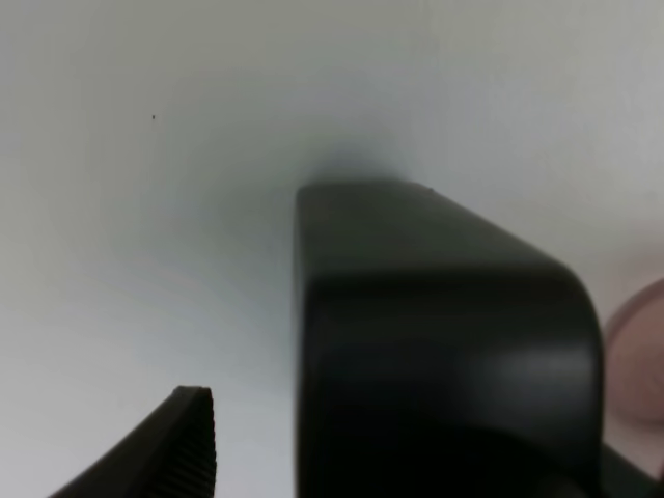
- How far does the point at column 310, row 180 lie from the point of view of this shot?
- 0.163 meters.
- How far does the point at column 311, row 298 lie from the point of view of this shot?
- 0.081 meters.
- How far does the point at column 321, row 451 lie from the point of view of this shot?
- 0.078 meters.
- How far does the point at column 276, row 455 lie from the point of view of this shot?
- 0.182 meters.
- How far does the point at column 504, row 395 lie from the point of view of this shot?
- 0.078 meters.
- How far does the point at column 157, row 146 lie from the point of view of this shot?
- 0.159 meters.
